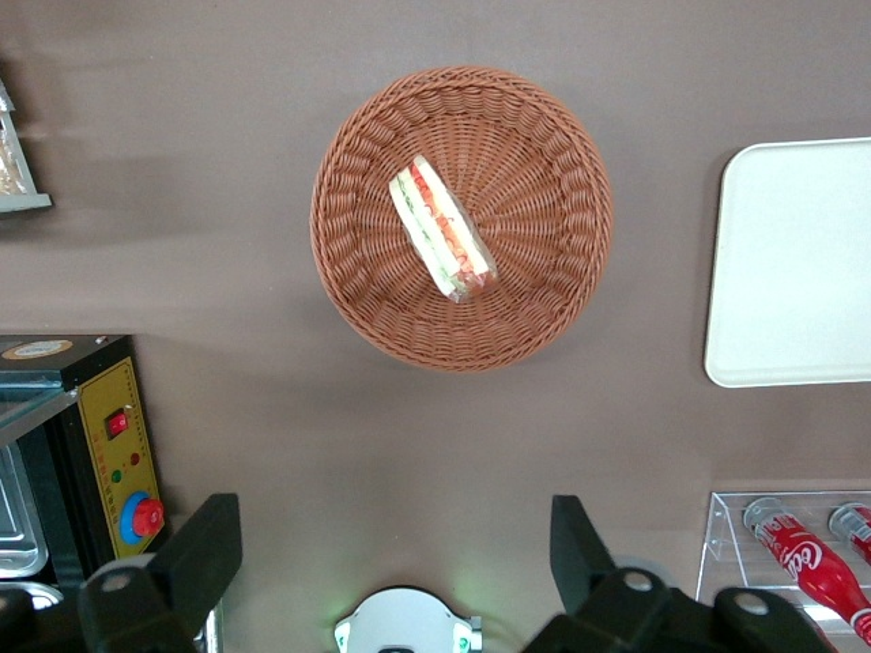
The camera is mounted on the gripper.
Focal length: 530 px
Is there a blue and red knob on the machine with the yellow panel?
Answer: Yes, the machine has a blue and red knob on its yellow panel.
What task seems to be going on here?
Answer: A gripper seems to be handling food items on a table, perhaps picking up or having just put down a wrapped sandwich.
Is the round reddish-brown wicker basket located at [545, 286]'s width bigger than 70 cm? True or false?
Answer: False.
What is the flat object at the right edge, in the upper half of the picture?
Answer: A white rectangular tray
